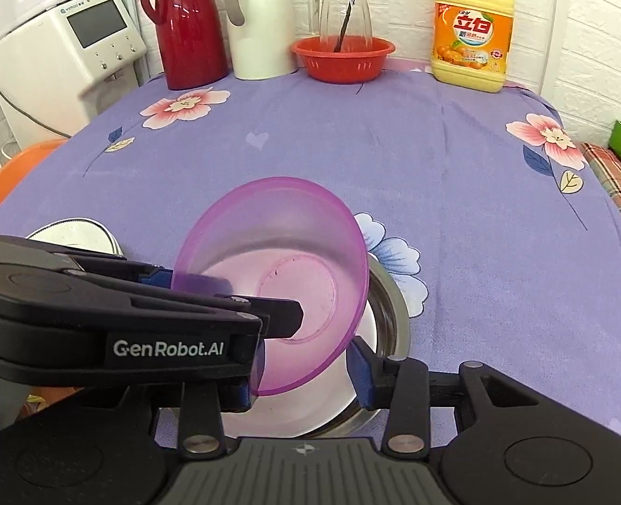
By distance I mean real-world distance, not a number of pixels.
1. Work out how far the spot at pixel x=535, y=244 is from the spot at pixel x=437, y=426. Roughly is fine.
8 inches or so.
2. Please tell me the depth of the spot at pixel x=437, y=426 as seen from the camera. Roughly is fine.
Roughly 7 inches from the viewpoint.
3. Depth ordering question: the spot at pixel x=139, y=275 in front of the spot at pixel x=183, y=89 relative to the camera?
Yes.
